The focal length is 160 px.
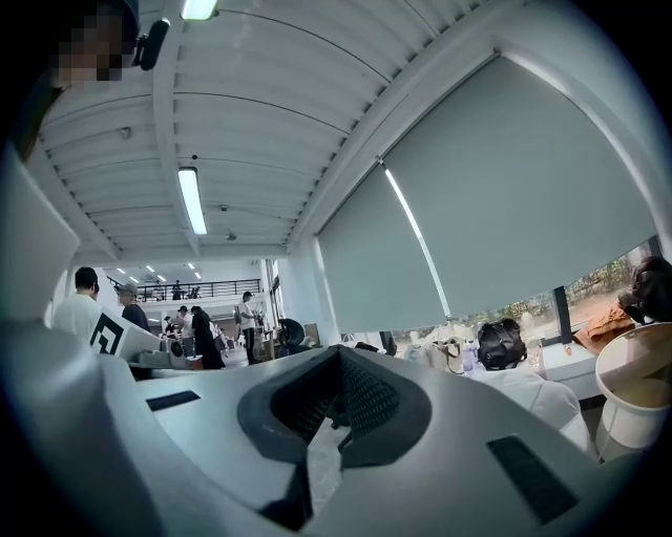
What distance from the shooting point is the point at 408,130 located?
123.4cm

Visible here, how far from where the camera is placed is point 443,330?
1469 mm

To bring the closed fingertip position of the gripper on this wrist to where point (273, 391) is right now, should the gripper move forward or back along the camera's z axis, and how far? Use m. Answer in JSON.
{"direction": "back", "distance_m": 0.053}

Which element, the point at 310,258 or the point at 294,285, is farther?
the point at 294,285

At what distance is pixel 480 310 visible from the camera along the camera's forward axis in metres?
0.908

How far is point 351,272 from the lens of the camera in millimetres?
2149

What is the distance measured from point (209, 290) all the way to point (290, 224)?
3.583 m

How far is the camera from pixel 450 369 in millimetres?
912

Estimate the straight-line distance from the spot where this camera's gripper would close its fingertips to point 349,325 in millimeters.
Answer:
2266

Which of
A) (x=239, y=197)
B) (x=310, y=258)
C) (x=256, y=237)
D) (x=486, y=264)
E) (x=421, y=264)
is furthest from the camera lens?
(x=256, y=237)

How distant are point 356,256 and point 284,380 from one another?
2.011 meters

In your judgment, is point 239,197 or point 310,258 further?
point 310,258

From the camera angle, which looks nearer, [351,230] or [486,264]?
[486,264]

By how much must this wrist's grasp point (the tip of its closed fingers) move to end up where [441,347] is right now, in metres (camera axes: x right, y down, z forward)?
(0.802, 0.549, 0.930)

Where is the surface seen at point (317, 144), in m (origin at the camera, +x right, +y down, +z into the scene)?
(-0.255, -1.506, 1.592)

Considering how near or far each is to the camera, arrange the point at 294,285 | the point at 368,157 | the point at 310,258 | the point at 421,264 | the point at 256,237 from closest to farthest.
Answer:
the point at 421,264 < the point at 368,157 < the point at 310,258 < the point at 256,237 < the point at 294,285

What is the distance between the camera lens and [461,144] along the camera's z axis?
881mm

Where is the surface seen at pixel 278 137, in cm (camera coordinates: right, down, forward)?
(-66.6, -146.6, 139.1)

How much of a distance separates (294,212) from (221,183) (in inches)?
51.54

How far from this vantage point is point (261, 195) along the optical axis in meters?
2.131

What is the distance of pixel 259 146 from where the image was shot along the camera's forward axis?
141.2cm

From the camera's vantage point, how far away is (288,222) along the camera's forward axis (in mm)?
2975

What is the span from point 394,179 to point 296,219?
202.4 centimetres

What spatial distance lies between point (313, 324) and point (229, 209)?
244.7 cm

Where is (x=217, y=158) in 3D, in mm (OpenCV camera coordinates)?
(-1407, -1297, 1349)

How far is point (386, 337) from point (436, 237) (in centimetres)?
122.9

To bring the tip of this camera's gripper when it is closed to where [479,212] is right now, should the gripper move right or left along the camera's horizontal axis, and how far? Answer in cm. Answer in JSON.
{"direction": "right", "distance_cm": 101.5}
